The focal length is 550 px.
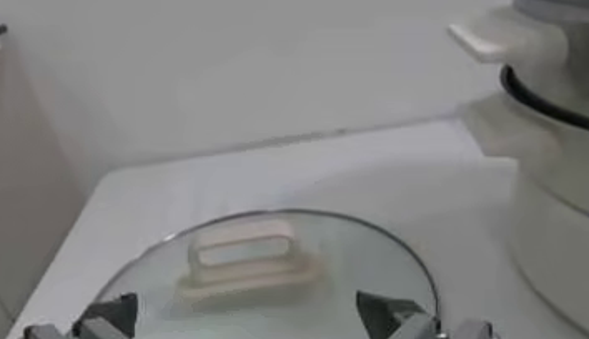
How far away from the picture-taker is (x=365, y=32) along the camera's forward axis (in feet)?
2.30

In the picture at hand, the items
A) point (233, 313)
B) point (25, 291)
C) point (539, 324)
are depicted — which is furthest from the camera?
point (25, 291)

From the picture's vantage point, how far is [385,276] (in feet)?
1.50

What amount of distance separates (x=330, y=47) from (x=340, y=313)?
38.7cm

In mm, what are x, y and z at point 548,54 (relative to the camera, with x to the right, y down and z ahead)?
(136, -62, 316)

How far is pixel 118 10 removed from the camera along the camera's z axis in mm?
673

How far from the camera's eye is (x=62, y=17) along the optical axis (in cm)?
67.2

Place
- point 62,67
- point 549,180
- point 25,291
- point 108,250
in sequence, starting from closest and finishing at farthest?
point 549,180
point 108,250
point 62,67
point 25,291

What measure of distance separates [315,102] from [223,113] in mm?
123

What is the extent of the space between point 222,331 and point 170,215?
21.4 centimetres

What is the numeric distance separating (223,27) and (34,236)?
17.04 inches

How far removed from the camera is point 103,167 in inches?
29.63

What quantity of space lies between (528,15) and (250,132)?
451mm

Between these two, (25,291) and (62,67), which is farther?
(25,291)

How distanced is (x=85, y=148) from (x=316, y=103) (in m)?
0.33

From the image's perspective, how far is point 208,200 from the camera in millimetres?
619

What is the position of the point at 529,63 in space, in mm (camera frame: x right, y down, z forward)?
(129, -59, 324)

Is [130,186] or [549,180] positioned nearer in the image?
[549,180]

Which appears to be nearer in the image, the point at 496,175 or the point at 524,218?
the point at 524,218

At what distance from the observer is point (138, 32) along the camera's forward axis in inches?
26.96

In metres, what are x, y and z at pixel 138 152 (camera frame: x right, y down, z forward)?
(-0.219, -0.024, 0.748)

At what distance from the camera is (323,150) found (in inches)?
27.78

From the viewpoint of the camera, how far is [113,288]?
1.582 feet
